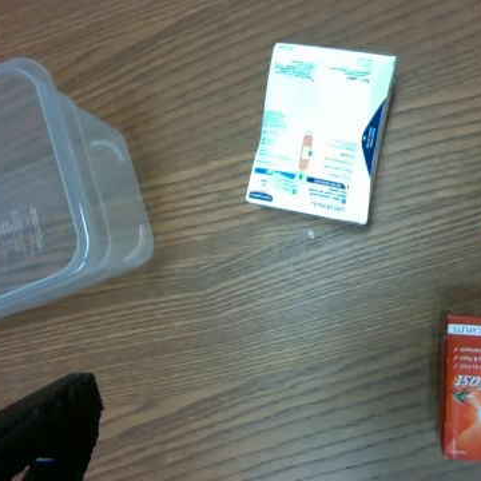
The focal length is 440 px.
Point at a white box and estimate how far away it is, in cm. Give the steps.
Position in the image: (328, 82)
Endpoints: (305, 212), (336, 49)
Size in pixels = sqrt((336 - 305)**2 + (212 - 49)**2) = 166 px
True size ~ 10.8 cm
Depth = focal length * true size / size in pixels = 440 * 10.8 / 166 = 28.6 cm
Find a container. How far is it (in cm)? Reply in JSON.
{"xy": [14, 221], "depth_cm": 35.5}
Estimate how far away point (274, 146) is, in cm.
28.4
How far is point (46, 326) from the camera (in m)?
0.346
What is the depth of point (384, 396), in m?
0.302
